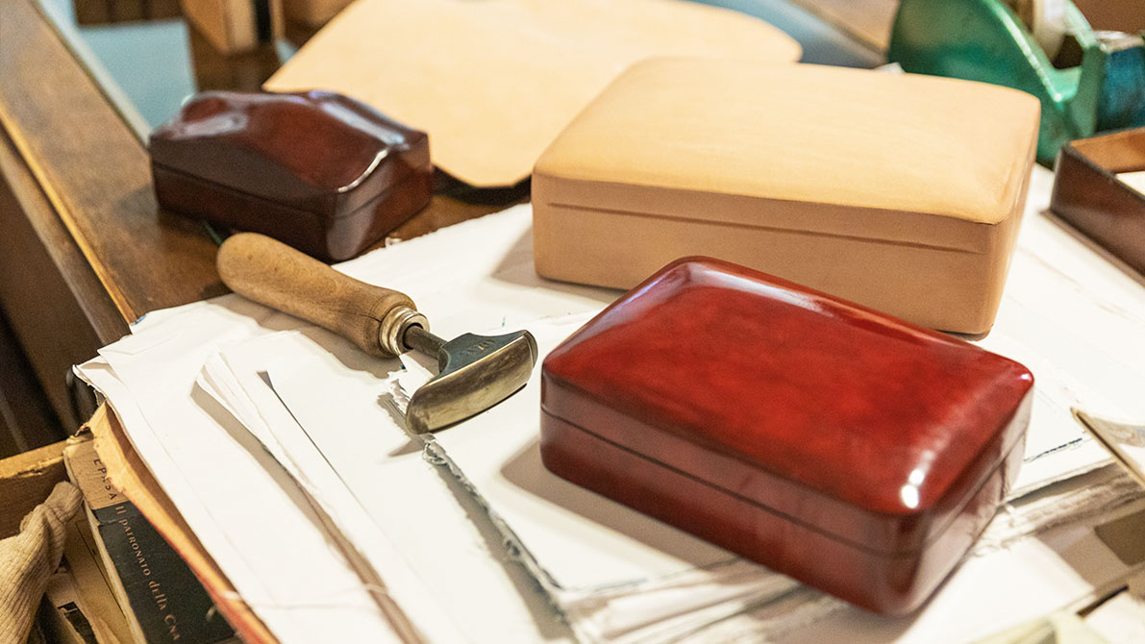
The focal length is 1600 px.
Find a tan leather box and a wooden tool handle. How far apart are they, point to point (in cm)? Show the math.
Tan leather box: at (793, 182), depth ≈ 61.5 cm
Wooden tool handle: at (315, 292), depth ≈ 62.3 cm
Gap in the image plane ≈ 19.0 cm
Depth gap = 62.3 - 61.5 = 0.8 cm
Total distance = √(gap in the image plane² + depth gap²) = √(19.0² + 0.8²) = 19.0 cm
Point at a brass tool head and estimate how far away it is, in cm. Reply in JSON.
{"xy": [467, 375], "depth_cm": 55.7}
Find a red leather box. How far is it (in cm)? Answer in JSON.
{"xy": [788, 427], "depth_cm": 49.2}
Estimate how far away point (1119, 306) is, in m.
0.66
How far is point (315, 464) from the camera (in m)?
0.56
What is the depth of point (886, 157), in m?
0.62
